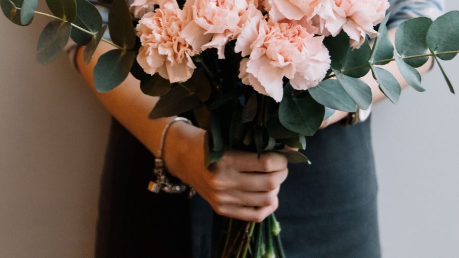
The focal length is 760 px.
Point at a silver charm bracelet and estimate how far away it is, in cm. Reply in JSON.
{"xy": [160, 168], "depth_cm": 84.3}
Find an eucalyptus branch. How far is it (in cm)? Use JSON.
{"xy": [406, 57], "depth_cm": 65.4}
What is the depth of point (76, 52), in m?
0.935
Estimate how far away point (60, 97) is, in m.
1.099
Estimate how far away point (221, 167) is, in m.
0.755
